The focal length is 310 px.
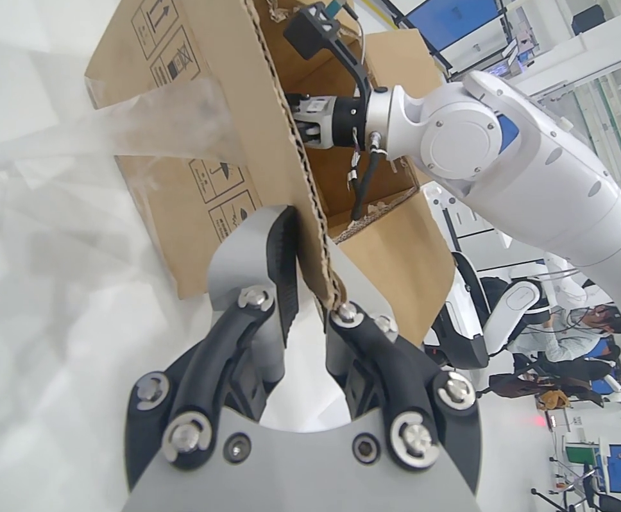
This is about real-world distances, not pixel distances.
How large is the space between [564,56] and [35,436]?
790.0cm

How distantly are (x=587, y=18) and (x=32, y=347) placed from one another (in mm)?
8623

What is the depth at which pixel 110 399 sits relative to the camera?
0.250 m

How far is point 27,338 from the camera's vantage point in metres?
0.217

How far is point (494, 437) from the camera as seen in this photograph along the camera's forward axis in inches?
103.29

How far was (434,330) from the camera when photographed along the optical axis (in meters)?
1.870

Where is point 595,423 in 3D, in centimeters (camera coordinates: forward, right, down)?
(425.7, 404.4, 240.9)

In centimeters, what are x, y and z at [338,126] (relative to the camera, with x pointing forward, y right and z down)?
(32.6, 3.1, -14.2)

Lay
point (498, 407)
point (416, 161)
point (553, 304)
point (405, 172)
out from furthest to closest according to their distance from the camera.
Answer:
point (498, 407) → point (553, 304) → point (405, 172) → point (416, 161)

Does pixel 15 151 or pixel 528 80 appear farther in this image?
pixel 528 80

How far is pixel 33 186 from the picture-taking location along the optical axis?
0.233 metres

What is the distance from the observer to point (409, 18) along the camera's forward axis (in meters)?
3.433

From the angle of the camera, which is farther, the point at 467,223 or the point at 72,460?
the point at 467,223

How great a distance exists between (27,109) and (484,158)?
414mm

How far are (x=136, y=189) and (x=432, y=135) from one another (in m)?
0.285

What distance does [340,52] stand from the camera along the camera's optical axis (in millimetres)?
276

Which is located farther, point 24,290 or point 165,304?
point 165,304

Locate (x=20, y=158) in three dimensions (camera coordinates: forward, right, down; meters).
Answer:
(0.228, -0.238, -0.079)

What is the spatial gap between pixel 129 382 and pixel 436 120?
1.183 feet

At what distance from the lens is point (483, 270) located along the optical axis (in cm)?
286.3

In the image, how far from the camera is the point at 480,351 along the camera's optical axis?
5.868 ft

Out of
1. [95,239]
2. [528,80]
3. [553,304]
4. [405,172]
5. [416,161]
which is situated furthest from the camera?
[528,80]

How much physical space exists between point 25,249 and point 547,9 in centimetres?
890.2
